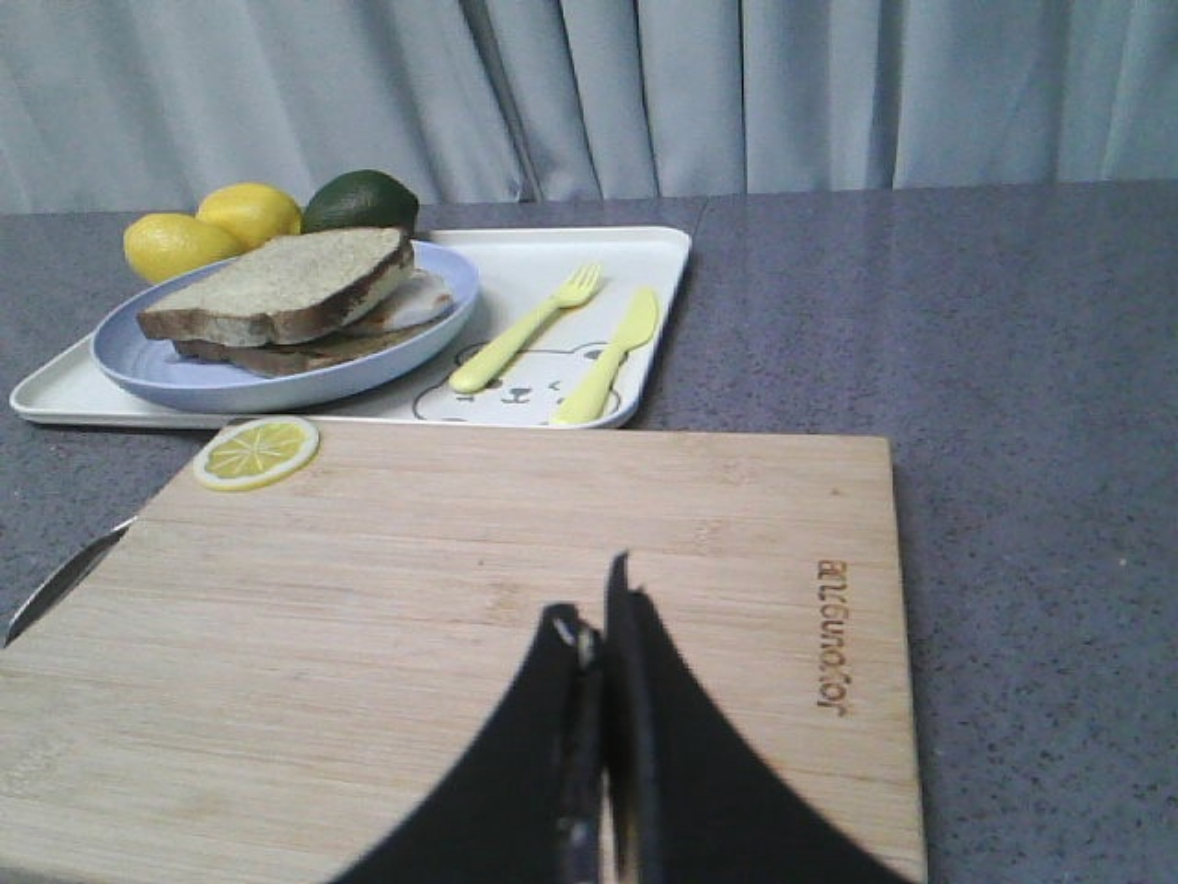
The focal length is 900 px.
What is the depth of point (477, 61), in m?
0.70
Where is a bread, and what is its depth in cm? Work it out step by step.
Location: (291, 290)
Opposite edges: (192, 340), (405, 234)
Size in pixels = sqrt((405 - 192)^2 + (340 - 234)^2) = 238 px
True size ≈ 13.3 cm
Distance from the camera = focal length * true size / size in pixels = 900 * 13.3 / 238 = 50.3 cm
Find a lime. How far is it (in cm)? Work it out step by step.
Location: (365, 197)
Opposite edges: (312, 200), (418, 202)
Size in pixels = sqrt((418 - 312)^2 + (202 - 200)^2) = 106 px
True size ≈ 7.4 cm
Distance from the camera = focal length * true size / size in pixels = 900 * 7.4 / 106 = 62.8 cm
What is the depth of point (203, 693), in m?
0.32
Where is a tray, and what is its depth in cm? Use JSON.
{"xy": [521, 266], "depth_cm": 64.3}
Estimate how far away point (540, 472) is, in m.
0.41
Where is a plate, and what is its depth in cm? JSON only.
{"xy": [144, 367], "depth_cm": 52.6}
